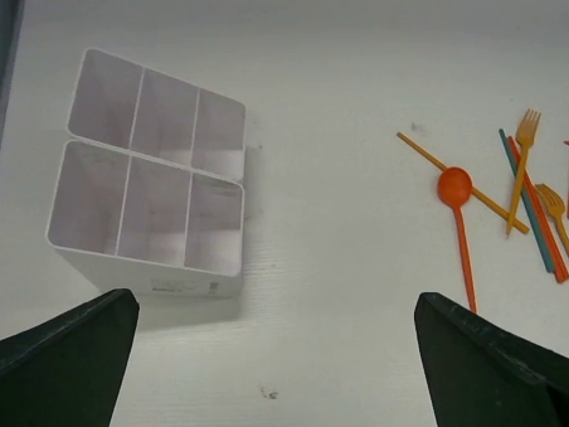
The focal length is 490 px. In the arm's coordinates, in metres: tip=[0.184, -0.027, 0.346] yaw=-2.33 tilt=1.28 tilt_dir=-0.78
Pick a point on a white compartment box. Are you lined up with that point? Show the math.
White compartment box: pixel (145, 224)
Going straight down, the gripper lands at: (254, 402)
Gap right in the image ≈ -0.114 m
Gap up in the image ≈ 0.162 m
Image right, in the arm's axes = (cos(yaw), sin(yaw)) = (cos(-2.33), sin(-2.33)) = (-0.688, -0.725)
Image up, in the arm's axes = (-sin(yaw), cos(yaw)) = (0.725, -0.688)
Move = gap right × image right + gap up × image up = -0.114 × (-0.688, -0.725) + 0.162 × (0.725, -0.688) = (0.196, -0.029) m
Goal = tip + move = (0.184, -0.027) + (0.196, -0.029) = (0.380, -0.056) m
Length of the move = √(0.196² + (-0.029)²) = 0.198 m
Lined up (within 0.02 m)? 0.198 ≥ 0.02, so no
